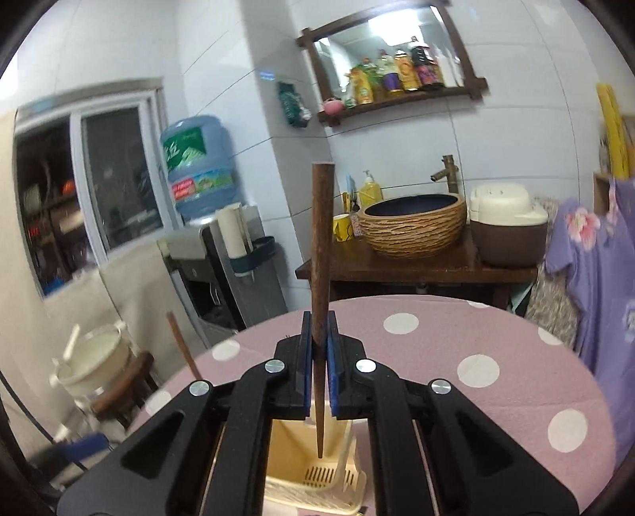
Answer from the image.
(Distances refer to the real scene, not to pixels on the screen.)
The estimated distance from pixel (385, 286) to pixel (428, 262) is 6 in.
The vector from pixel (356, 292) to pixel (481, 107) has a length of 35 in.
The camera's distance to pixel (356, 292) comes out to 33 in.
